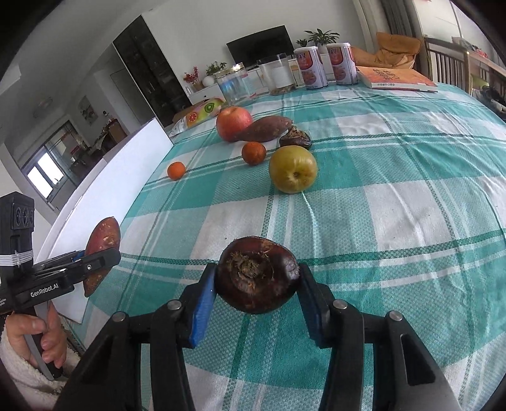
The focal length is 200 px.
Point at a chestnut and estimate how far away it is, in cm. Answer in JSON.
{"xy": [258, 273], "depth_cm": 10.2}
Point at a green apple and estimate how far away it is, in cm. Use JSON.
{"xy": [293, 169], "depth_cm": 17.2}
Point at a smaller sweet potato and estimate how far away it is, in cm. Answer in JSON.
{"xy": [264, 129], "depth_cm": 27.4}
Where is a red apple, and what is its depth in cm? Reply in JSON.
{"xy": [233, 122], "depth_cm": 30.5}
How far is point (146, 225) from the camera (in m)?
0.269
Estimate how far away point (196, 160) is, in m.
0.347
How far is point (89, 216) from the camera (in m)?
0.247
